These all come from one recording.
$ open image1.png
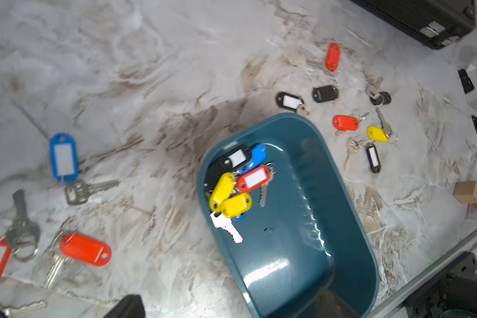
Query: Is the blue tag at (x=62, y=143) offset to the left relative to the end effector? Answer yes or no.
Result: yes
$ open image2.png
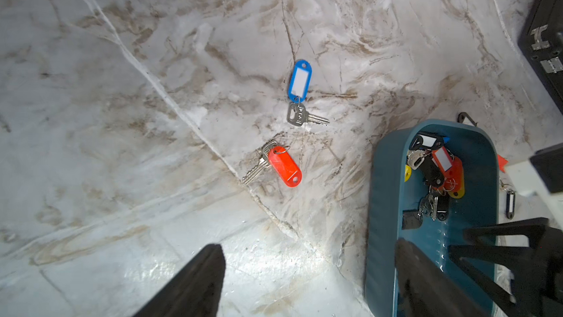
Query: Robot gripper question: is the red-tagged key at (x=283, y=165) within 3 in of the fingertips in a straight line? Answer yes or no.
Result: no
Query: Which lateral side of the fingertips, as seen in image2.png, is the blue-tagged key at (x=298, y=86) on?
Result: left
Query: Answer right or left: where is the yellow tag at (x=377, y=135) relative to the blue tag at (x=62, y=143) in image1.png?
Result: right
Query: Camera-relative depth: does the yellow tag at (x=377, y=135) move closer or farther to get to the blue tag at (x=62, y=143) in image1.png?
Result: closer
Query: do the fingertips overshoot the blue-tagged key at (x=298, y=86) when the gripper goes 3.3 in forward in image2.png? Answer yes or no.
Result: no
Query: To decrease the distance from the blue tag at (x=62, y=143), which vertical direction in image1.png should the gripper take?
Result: up
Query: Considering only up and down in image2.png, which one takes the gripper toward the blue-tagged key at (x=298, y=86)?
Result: up
